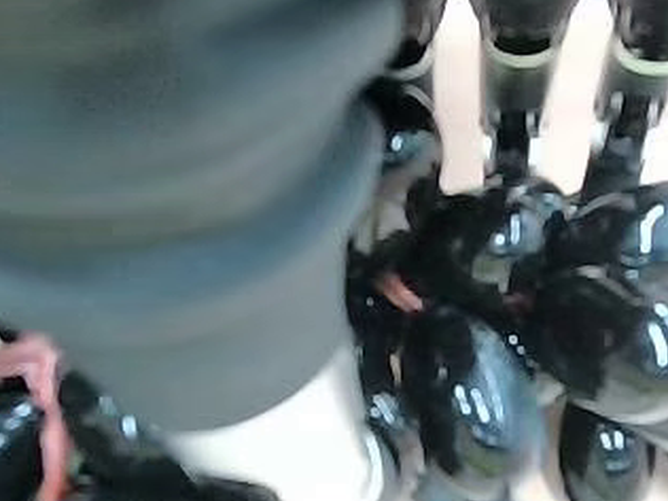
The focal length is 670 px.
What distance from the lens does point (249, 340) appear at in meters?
0.047

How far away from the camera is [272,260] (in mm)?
43

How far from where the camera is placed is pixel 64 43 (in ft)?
0.114

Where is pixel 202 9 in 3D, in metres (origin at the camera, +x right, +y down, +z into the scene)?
(-0.006, -0.011, 0.035)

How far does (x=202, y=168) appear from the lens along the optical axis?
38 millimetres

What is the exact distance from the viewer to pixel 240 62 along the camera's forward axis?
37 mm

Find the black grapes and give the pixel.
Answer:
[662, 317]

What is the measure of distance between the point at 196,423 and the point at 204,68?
27mm

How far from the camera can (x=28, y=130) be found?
3.7 centimetres

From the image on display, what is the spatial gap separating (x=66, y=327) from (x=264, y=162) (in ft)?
0.051

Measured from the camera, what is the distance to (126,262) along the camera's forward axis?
0.041 m

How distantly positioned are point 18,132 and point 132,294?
0.010 metres

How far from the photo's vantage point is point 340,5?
0.040 metres

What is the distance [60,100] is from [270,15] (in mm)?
11

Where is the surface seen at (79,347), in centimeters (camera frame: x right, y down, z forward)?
(-1.6, 0.6, 4.4)
